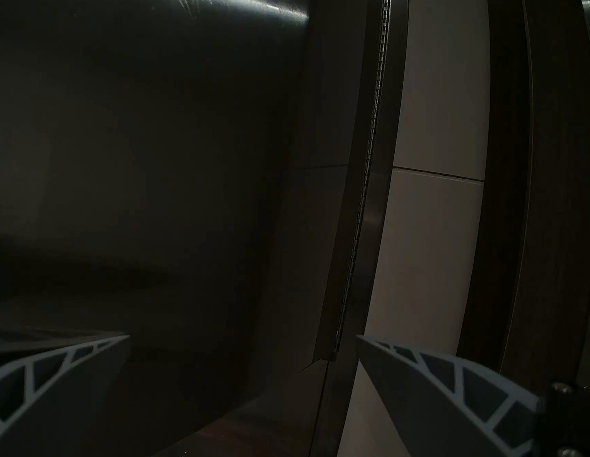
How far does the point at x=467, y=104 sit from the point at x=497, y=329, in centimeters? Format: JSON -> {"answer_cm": 28.5}
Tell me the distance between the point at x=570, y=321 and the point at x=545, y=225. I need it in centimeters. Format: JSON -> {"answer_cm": 11.9}
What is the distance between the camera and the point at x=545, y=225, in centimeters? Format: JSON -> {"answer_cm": 38.4}
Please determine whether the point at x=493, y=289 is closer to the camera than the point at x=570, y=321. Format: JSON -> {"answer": false}
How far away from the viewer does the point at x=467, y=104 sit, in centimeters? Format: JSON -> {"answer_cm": 43.3}
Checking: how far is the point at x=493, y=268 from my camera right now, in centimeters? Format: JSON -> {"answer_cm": 41.7}
